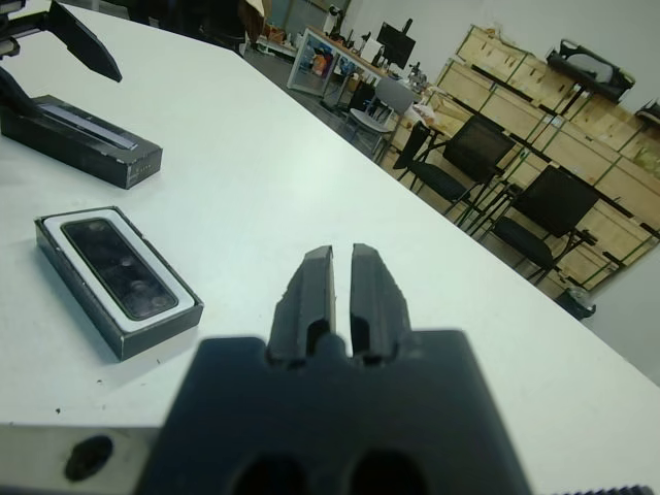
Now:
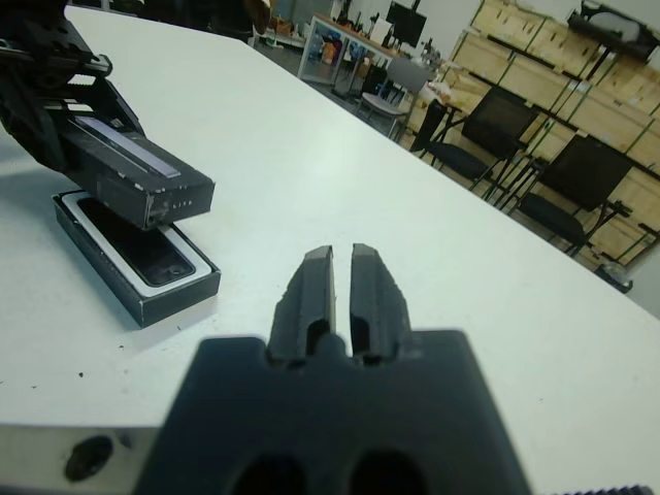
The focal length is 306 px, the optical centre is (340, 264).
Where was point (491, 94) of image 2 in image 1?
[472, 120]
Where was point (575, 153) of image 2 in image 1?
[548, 182]
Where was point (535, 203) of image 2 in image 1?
[508, 227]
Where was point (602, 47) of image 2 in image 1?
[577, 86]
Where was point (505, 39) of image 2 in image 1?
[488, 70]
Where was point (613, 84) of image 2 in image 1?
[585, 120]
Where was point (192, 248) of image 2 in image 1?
[175, 278]
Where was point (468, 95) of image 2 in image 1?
[451, 120]
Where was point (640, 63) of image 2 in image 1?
[612, 103]
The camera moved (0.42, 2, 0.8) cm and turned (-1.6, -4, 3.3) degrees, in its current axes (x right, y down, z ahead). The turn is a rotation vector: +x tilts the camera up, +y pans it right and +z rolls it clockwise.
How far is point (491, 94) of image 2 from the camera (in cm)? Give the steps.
Same point in image 1: (472, 120)
Lens distortion: small
Without the rotation = (472, 120) rotated by (1.6, 4, -3.3) degrees = (491, 96)
Shift in y = 96 − 94 = 2 px, too small to triangulate
Estimated depth ≈ 230.6 cm
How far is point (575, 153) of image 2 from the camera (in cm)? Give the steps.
Same point in image 1: (548, 182)
Lens distortion: small
Without the rotation = (548, 182) rotated by (1.6, 4, -3.3) degrees = (577, 155)
Shift in x = 577 − 575 = 2 px, too small to triangulate
Estimated depth ≈ 203.8 cm
